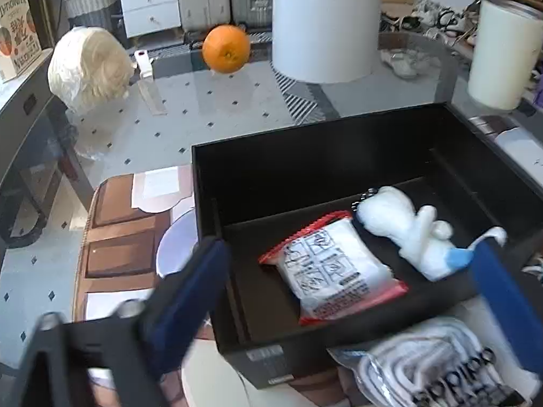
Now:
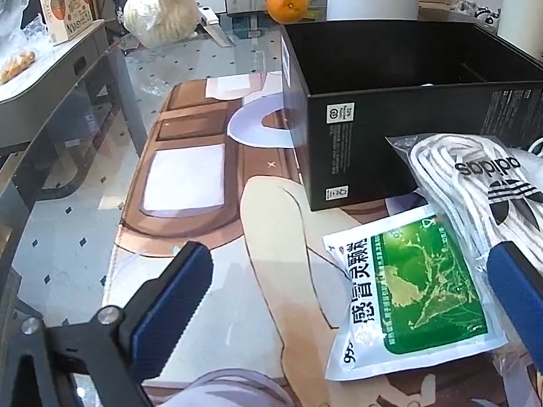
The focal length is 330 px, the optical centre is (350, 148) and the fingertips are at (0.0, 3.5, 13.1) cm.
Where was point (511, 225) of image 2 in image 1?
out of view
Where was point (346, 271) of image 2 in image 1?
out of view
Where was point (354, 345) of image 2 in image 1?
out of view
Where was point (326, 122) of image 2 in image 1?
[250, 360]
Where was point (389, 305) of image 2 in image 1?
out of view
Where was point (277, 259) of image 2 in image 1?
out of view
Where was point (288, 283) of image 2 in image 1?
out of view
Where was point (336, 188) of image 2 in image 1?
[279, 377]
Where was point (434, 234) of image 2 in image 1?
out of view
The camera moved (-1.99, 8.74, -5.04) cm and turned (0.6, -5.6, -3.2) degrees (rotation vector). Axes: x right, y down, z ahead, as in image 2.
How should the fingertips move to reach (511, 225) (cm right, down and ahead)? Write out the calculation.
Same point in image 1: out of view, so can't triangulate
Depth by eye ≈ 12.4 cm
Right of the camera ≈ 6.7 cm
Down from the camera ≈ 3.2 cm
Offset = (right, down, depth) - fingertips = (6.7, 3.2, 12.4) - (0.0, 3.5, 13.1) = (6.7, -0.3, -0.7) cm
Between the fingers? no
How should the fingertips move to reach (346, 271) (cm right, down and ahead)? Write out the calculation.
Same point in image 1: out of view, so can't triangulate
Depth by eye ≈ 15.4 cm
Right of the camera ≈ -0.2 cm
Down from the camera ≈ 6.1 cm
Offset = (right, down, depth) - fingertips = (-0.2, 6.1, 15.4) - (0.0, 3.5, 13.1) = (-0.2, 2.6, 2.3) cm
Between the fingers? no
